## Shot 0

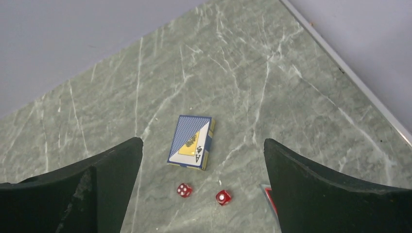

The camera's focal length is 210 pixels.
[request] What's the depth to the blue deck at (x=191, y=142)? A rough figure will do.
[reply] ~364 mm
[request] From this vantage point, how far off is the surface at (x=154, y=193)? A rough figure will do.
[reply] ~371 mm
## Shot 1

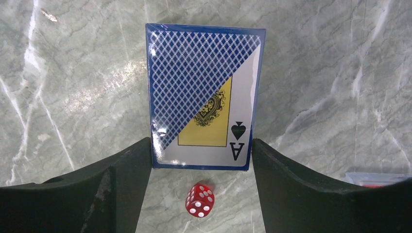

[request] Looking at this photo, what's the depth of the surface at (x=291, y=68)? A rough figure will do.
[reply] ~141 mm
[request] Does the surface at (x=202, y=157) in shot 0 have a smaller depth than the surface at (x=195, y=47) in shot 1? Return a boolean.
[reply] False
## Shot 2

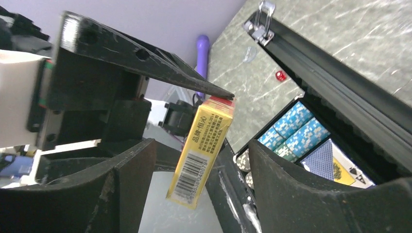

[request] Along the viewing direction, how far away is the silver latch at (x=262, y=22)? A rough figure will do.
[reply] ~222 mm
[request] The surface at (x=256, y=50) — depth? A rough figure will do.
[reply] ~571 mm
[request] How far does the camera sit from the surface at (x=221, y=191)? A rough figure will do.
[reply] ~510 mm
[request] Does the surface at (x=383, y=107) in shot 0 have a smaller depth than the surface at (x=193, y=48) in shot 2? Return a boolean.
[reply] True
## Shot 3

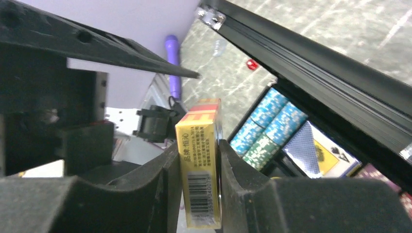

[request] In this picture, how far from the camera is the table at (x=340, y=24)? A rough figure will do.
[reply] ~357 mm
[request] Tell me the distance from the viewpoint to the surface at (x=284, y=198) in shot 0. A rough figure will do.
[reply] ~107 mm
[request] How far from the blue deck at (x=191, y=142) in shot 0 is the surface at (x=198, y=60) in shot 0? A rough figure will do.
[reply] ~192 mm
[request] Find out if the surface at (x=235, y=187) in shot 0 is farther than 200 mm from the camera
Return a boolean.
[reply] True
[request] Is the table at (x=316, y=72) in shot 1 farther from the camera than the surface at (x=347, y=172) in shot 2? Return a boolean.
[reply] False
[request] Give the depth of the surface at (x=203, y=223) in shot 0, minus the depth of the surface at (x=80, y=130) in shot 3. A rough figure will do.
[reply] 160 mm
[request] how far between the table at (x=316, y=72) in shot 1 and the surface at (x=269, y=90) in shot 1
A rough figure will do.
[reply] ~33 mm
